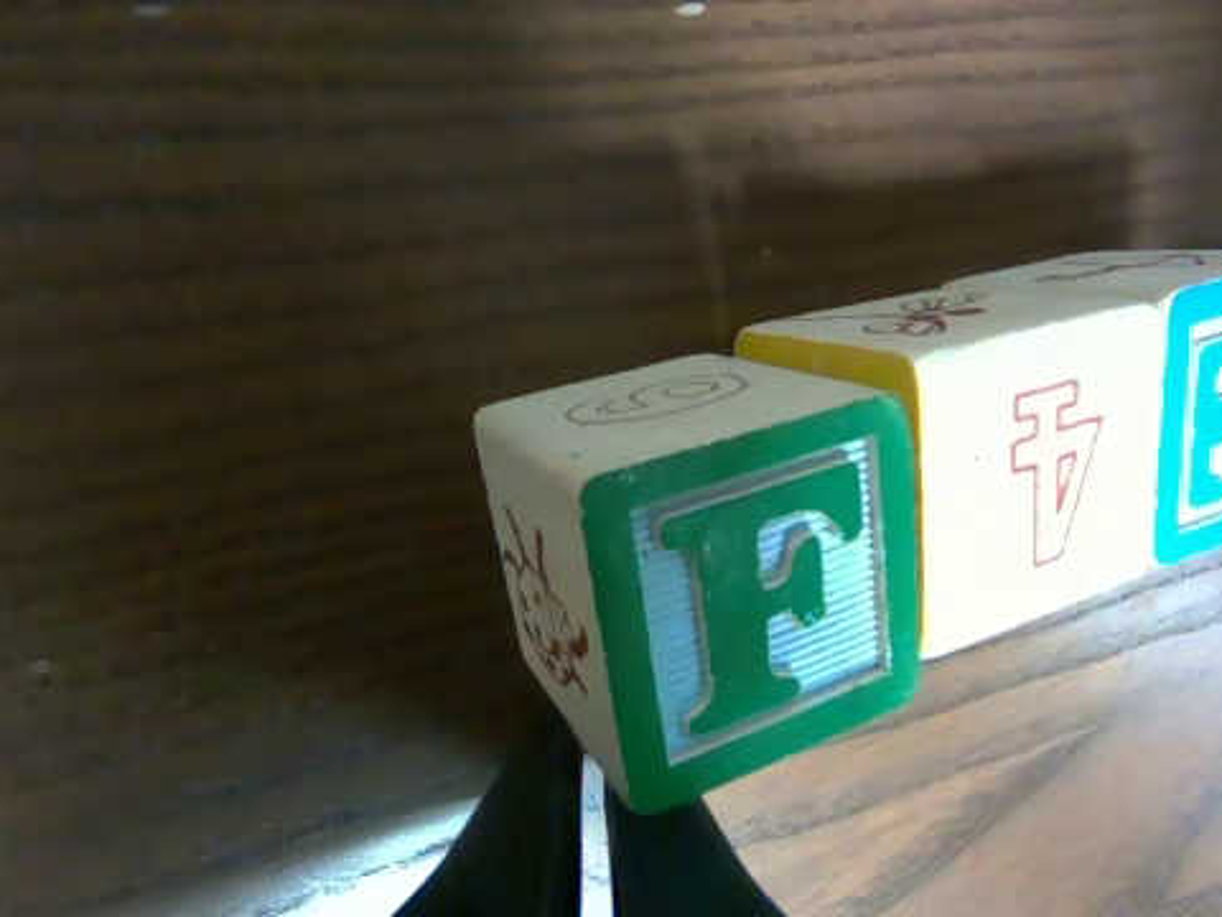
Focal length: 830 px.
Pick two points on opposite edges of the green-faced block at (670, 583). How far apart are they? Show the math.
True span ≈ 3.9 cm
Edges: (517, 620), (915, 525)
Span in pixels = sqrt((915 - 517)^2 + (620 - 525)^2) = 409 px
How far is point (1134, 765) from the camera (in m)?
0.146
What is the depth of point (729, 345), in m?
0.096
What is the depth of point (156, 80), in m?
0.069
